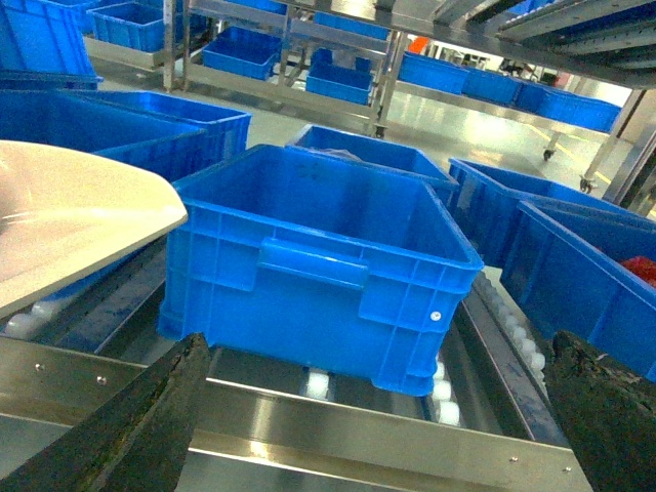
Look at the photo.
The depth of the surface at x=95, y=315 is 41.8 centimeters.
Behind the crate at pixel x=319, y=267, at a greater camera distance, sits the surface at x=412, y=155, by 79.2 centimeters.
Looking through the camera, the surface at x=113, y=208 is about 30.7 centimeters away.
The scene depth at the surface at x=328, y=280 is 37.2 centimeters.
Between the surface at x=614, y=197 and the surface at x=339, y=298, the one that lies farther from the camera is the surface at x=614, y=197.
The surface at x=100, y=476 sits 6.1 centimeters from the camera.
